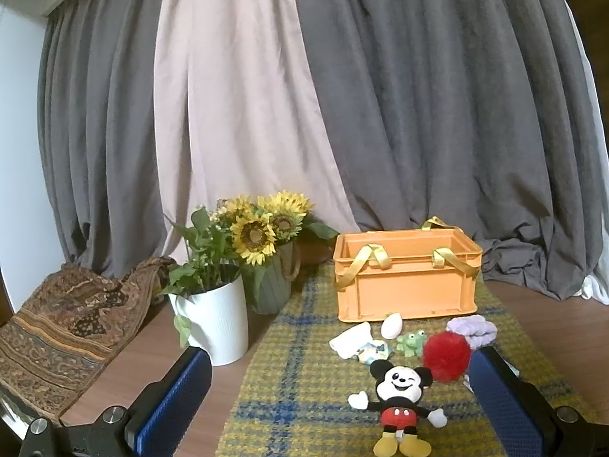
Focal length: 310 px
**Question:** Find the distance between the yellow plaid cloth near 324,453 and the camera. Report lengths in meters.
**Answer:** 0.328 meters.

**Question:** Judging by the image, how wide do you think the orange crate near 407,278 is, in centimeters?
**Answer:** 28.6 centimeters.

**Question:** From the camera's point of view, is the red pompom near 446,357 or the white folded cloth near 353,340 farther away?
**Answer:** The white folded cloth.

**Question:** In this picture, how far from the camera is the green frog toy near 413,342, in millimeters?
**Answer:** 490 millimeters.

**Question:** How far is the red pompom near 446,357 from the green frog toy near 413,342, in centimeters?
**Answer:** 8.1 centimeters.

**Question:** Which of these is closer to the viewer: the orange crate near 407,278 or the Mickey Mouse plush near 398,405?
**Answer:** The Mickey Mouse plush.

